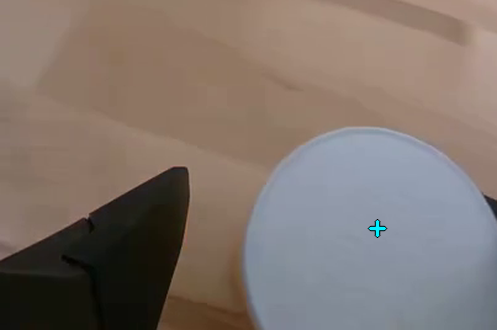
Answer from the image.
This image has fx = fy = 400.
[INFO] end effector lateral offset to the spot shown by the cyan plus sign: 9 millimetres right
